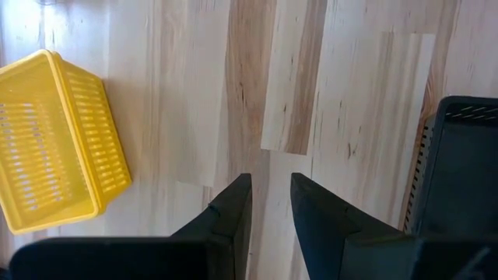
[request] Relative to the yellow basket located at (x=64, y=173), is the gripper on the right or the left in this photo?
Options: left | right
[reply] right
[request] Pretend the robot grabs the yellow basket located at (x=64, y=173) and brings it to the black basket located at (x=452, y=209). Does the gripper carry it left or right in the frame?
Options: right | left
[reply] right
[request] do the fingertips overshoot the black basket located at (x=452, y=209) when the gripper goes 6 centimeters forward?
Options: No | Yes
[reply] No
